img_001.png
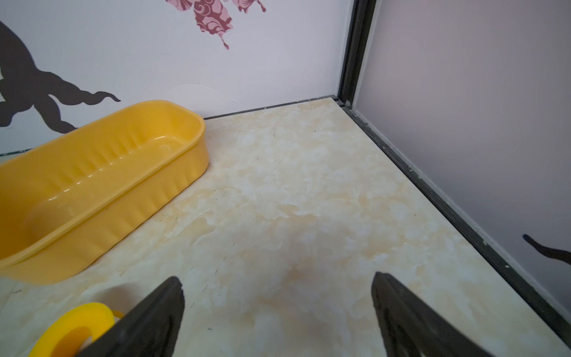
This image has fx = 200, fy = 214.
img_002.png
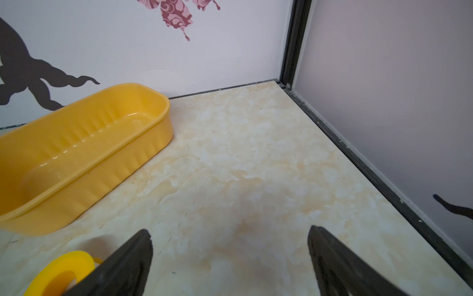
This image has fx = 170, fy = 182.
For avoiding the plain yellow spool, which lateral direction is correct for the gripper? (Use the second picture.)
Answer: right
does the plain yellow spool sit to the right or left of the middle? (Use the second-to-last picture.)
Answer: left
